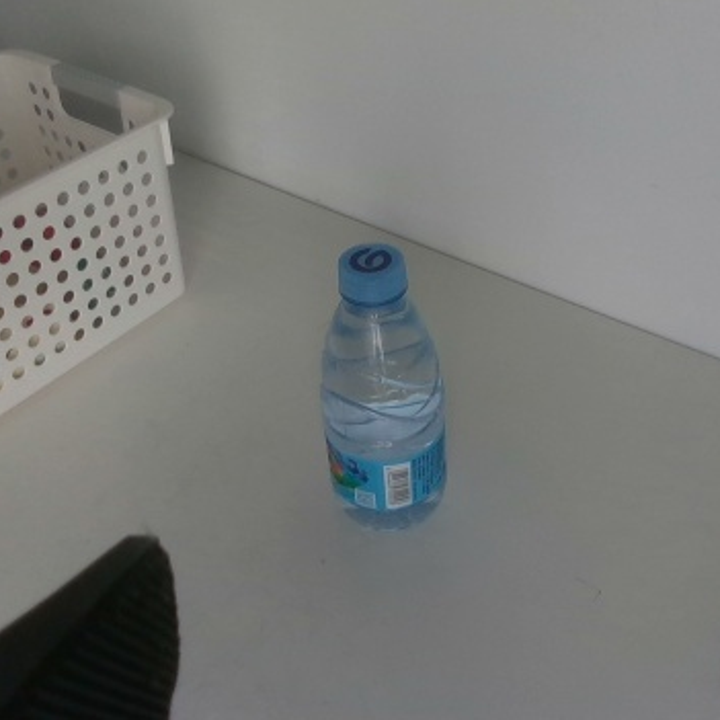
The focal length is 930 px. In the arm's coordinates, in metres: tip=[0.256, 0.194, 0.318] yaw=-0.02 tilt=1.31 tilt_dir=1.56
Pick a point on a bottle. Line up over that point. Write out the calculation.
Bottle: pixel (384, 384)
Where the gripper would land: below the image
Offset right in the image ≈ -0.022 m
Offset up in the image ≈ 0.273 m
Image right, in the arm's axes = (cos(yaw), sin(yaw)) = (cos(-0.02), sin(-0.02)) = (1.000, -0.020)
Image up, in the arm's axes = (-sin(yaw), cos(yaw)) = (0.020, 1.000)
Move = offset right × image right + offset up × image up = -0.022 × (1.000, -0.020) + 0.273 × (0.020, 1.000) = (-0.017, 0.273) m
Goal = tip + move = (0.256, 0.194) + (-0.017, 0.273) = (0.239, 0.467) m
Distance to move = √((-0.017)² + 0.273²) = 0.274 m
Lined up already (within 0.02 m)? 0.274 ≥ 0.02, so no
